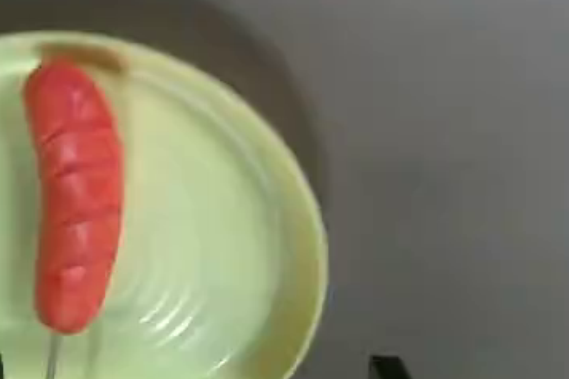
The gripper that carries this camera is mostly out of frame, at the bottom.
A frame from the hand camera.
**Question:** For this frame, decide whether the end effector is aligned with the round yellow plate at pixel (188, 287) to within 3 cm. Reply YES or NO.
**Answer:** YES

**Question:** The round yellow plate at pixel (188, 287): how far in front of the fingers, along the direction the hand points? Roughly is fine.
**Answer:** 9 cm forward.

